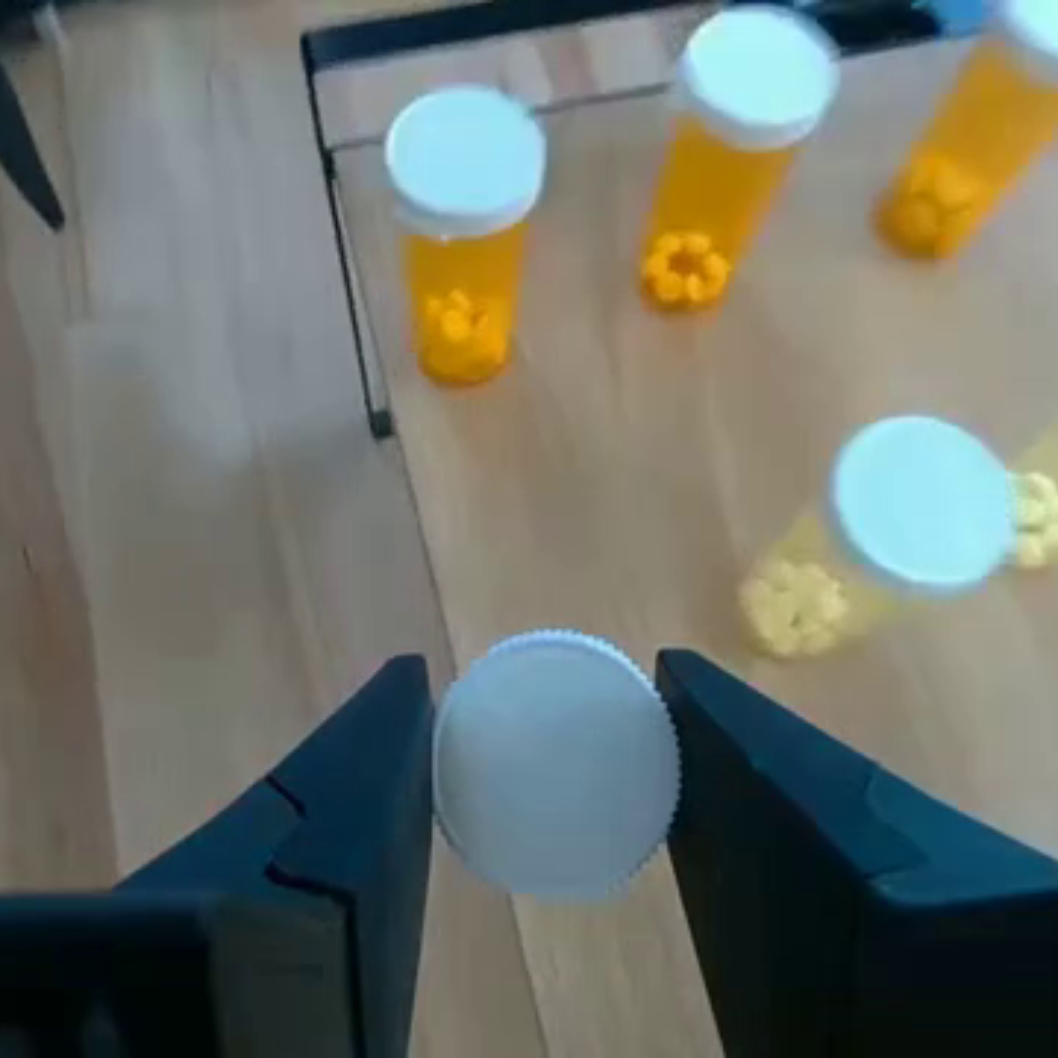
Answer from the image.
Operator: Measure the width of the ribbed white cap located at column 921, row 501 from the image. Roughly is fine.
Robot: 0.03 metres
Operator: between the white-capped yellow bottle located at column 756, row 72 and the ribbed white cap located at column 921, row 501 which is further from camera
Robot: The white-capped yellow bottle
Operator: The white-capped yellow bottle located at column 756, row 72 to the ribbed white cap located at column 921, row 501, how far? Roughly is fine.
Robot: 0.08 metres
